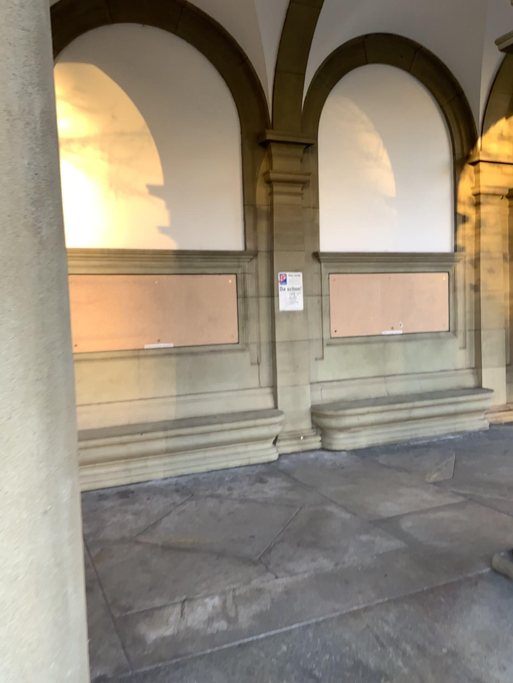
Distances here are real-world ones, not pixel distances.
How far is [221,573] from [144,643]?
78 centimetres

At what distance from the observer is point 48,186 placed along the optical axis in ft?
4.43

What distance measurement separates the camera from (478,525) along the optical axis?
13.4ft

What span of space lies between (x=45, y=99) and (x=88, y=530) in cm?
350

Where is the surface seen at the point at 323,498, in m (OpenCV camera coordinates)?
(0.57, 1.39, 4.80)

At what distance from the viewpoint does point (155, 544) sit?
154 inches

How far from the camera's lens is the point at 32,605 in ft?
4.29

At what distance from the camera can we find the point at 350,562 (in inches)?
141

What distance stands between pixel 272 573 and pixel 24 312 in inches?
107

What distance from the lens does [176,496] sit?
4.98 metres

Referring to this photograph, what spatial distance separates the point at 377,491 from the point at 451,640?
7.25ft

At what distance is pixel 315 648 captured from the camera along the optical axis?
2701mm

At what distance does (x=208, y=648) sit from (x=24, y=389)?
79.2 inches

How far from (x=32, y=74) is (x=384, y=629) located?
282 cm

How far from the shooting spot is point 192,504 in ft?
15.6

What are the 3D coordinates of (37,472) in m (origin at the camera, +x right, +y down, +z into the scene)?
(-0.50, 0.32, 1.32)

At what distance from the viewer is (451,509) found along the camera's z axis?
441 centimetres

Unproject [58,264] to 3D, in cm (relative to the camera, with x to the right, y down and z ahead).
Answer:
(-47, -17, 137)
